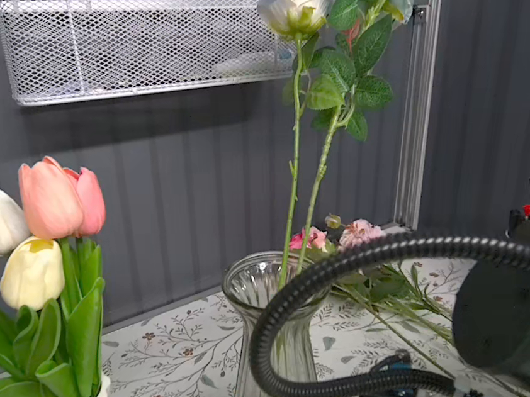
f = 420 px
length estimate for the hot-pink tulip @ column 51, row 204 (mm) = 43
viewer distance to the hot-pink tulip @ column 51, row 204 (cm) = 25
